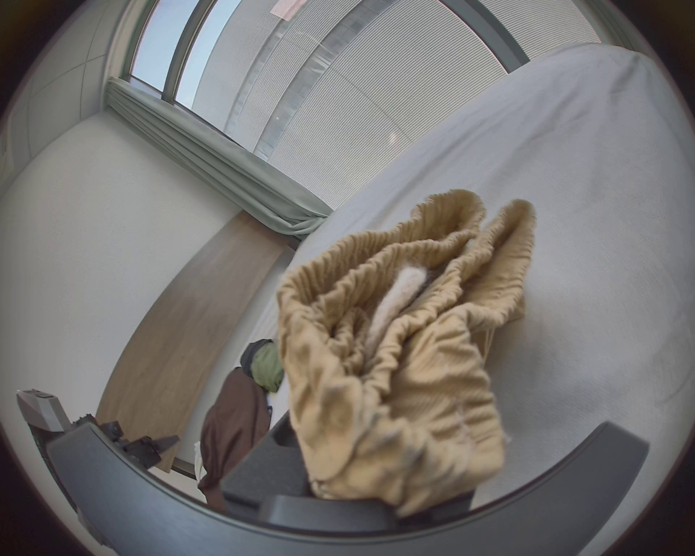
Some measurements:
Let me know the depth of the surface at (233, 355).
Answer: 78.4 centimetres.
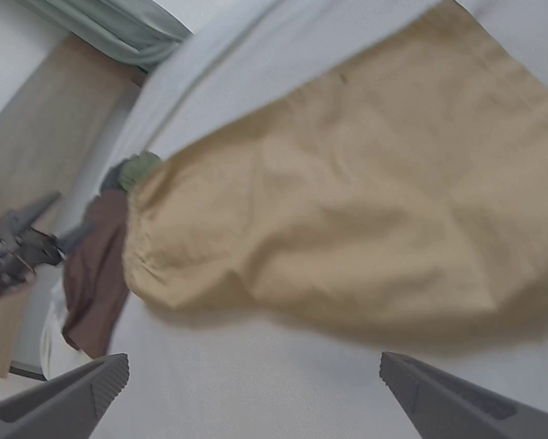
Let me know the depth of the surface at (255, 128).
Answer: 29.6 centimetres.
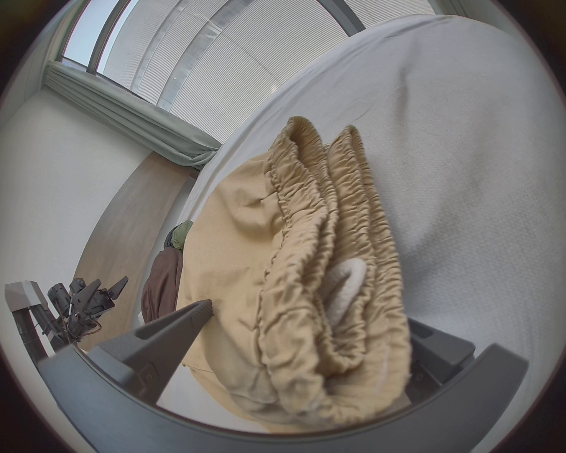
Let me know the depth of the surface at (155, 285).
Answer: 35.9 centimetres.
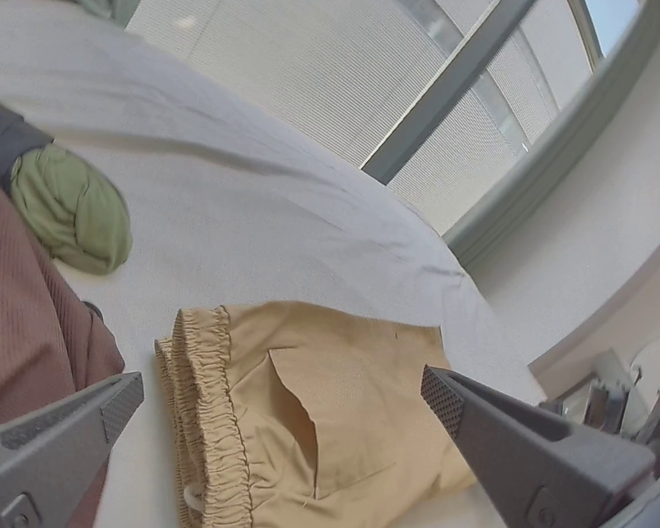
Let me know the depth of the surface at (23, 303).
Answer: 12.0 centimetres.
